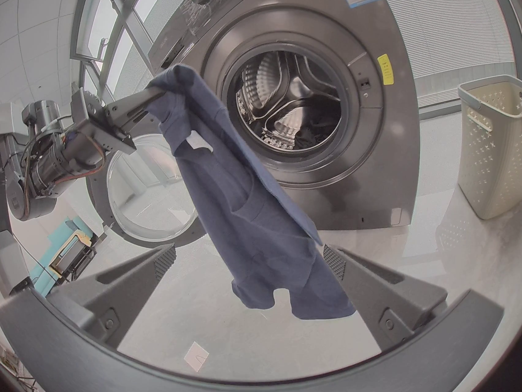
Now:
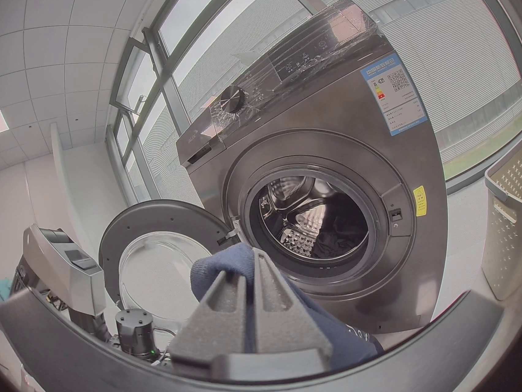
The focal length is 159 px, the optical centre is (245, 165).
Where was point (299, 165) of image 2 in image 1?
[269, 41]
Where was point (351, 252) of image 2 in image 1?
[327, 139]
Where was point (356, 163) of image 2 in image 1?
[321, 34]
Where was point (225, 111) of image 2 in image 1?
[195, 4]
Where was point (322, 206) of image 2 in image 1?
[299, 110]
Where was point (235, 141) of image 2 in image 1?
[207, 31]
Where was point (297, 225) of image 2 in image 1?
[275, 132]
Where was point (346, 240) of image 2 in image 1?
[322, 135]
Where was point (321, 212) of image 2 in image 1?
[298, 116]
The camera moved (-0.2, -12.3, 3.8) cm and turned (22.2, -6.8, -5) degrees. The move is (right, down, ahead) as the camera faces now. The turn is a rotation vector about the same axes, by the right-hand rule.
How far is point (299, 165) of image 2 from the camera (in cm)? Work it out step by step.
Same point in image 1: (269, 41)
Lens distortion: too large to triangulate
Estimated depth ≈ 29.4 cm
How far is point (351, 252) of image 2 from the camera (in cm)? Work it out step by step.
Same point in image 1: (327, 139)
Lens distortion: too large to triangulate
Estimated depth ≈ 33.2 cm
